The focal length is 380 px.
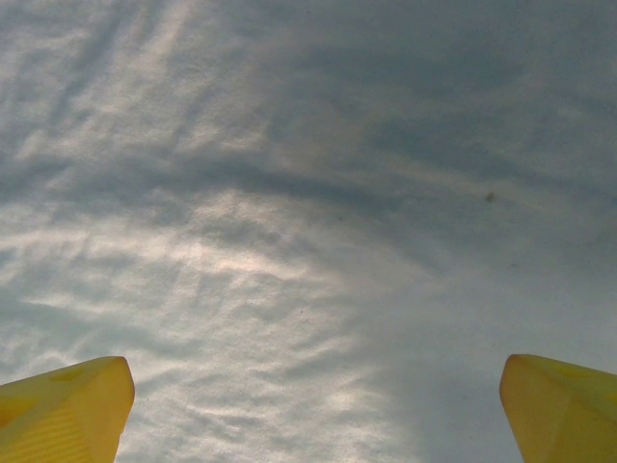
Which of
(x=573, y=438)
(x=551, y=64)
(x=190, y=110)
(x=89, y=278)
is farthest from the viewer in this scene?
(x=89, y=278)

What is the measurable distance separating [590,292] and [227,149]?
147 millimetres

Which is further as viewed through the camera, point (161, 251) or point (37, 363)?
point (37, 363)

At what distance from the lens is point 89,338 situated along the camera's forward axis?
7.26 inches

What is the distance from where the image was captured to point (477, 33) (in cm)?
12.8

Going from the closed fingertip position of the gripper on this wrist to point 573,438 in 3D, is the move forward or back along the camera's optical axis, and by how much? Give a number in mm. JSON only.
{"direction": "back", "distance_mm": 23}

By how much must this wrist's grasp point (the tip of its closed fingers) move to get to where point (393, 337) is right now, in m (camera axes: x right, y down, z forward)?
(0.033, 0.007, 0.060)

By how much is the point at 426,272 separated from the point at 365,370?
0.049 meters

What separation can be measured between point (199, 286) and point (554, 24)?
0.165 m

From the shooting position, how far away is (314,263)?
154mm

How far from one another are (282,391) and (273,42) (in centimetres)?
14.5

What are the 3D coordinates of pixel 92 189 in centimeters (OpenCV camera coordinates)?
(-9.8, -2.1, 16.9)

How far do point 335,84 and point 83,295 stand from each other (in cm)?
15.2

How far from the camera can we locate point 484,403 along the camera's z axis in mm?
150

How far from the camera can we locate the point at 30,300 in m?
0.188

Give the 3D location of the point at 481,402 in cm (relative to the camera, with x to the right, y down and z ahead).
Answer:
(6.9, 6.7, 15.1)

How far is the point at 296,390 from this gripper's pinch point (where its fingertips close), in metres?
0.081

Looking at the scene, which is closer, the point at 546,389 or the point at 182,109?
the point at 546,389

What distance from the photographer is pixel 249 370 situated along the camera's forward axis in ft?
0.556

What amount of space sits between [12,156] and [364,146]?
6.42 inches

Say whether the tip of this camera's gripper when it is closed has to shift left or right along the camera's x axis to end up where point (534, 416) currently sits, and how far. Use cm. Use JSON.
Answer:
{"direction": "right", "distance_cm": 4.7}

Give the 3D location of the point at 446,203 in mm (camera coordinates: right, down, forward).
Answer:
(51, -12, 140)

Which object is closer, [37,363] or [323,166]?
[323,166]

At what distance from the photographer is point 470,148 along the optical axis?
0.135 meters

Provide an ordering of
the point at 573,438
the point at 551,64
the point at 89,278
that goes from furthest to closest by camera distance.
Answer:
the point at 89,278 → the point at 551,64 → the point at 573,438

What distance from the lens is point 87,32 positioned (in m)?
0.156

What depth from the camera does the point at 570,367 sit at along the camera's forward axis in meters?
0.080
